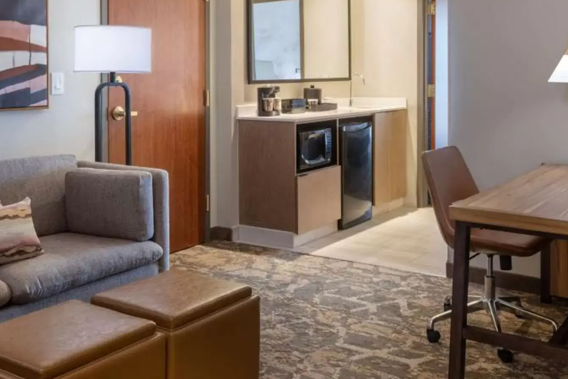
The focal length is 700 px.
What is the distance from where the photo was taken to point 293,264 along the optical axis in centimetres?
463

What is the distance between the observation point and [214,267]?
15.1 feet

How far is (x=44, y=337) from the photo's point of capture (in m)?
2.19

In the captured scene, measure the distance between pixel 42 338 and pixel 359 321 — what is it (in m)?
1.76

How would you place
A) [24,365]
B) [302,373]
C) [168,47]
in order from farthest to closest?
[168,47], [302,373], [24,365]

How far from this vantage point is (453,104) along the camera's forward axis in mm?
4094

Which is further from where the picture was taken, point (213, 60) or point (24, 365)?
point (213, 60)

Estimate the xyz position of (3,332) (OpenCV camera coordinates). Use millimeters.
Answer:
(-846, 429, 2242)

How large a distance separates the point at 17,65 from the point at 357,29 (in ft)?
11.4

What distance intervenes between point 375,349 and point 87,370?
1478mm

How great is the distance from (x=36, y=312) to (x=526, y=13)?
2.88m

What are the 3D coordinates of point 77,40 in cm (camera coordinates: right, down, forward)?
(-110, -80, 381)

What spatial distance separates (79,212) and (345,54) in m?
3.42

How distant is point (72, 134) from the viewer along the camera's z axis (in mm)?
4334

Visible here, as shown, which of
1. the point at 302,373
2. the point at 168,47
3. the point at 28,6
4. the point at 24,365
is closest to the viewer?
the point at 24,365

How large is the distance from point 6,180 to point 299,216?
2.05 meters

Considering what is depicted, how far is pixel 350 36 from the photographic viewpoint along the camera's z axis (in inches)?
254

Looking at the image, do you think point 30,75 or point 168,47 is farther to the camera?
point 168,47

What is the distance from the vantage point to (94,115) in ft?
14.5

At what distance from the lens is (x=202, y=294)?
2586 mm

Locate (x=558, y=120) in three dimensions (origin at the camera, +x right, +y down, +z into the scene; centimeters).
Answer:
(151, -38, 374)

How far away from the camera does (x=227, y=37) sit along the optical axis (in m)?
5.10

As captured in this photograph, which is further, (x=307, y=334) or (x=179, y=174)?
(x=179, y=174)
